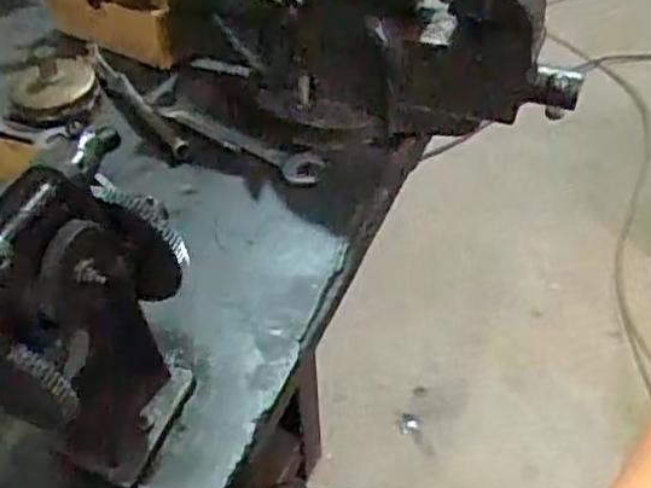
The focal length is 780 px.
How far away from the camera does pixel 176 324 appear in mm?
506

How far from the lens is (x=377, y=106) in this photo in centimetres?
64.0

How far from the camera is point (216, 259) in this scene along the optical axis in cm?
55.7

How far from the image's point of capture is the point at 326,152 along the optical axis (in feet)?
2.104

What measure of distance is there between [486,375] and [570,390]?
123 mm

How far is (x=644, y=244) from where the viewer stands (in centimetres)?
147.6

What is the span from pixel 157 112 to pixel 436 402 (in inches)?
27.22

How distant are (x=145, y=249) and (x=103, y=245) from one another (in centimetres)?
2.2

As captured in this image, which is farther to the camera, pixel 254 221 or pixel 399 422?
pixel 399 422

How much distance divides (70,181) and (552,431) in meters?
0.935

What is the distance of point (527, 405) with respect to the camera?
116.2cm

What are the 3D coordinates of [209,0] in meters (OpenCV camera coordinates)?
(-0.095, -0.197, 0.626)

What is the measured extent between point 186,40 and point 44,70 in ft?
0.429

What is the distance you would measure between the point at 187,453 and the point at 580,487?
0.764 metres

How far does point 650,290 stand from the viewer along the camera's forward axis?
4.470ft

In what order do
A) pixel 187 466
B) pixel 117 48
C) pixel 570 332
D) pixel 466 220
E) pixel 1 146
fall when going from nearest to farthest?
1. pixel 187 466
2. pixel 1 146
3. pixel 117 48
4. pixel 570 332
5. pixel 466 220

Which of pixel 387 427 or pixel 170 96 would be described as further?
pixel 387 427

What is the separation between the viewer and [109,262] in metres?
0.409

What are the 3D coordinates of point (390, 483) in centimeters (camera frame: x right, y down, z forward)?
(8.7, 32.6, 106.0)

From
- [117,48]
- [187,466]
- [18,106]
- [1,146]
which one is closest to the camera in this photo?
[187,466]

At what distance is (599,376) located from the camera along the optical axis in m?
1.201

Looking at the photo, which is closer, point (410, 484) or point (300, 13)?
point (300, 13)

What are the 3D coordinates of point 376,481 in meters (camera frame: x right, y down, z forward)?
(0.068, 0.324, 1.062)
